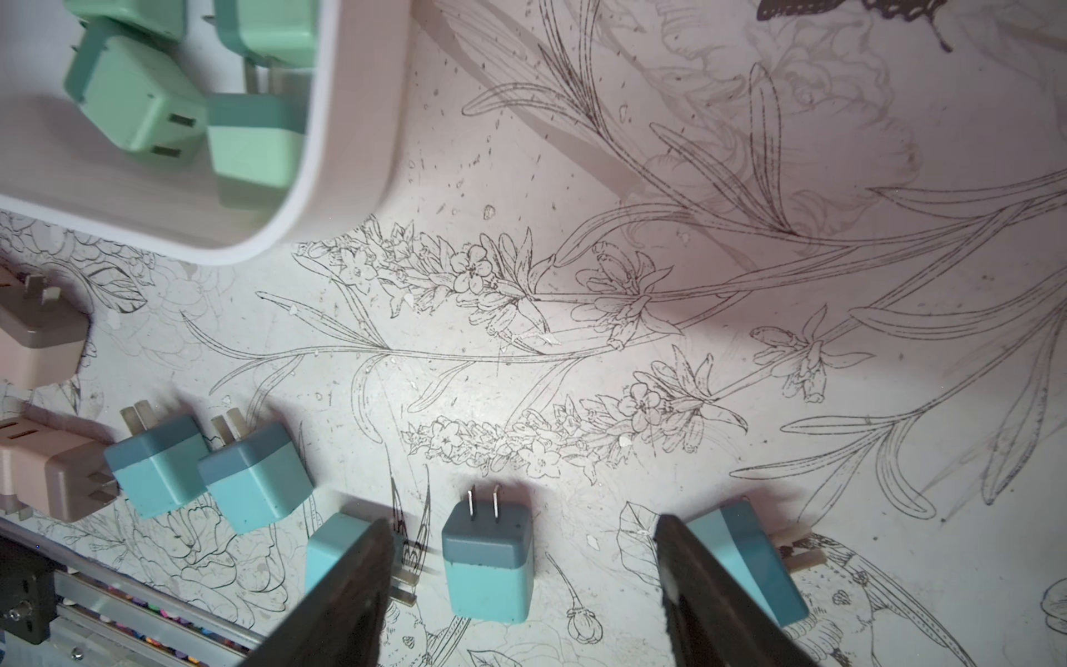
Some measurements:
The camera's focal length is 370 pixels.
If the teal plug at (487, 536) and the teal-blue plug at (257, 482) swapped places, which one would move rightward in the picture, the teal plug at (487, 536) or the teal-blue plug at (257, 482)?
the teal-blue plug
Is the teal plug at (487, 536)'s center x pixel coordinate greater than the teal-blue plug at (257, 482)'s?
yes
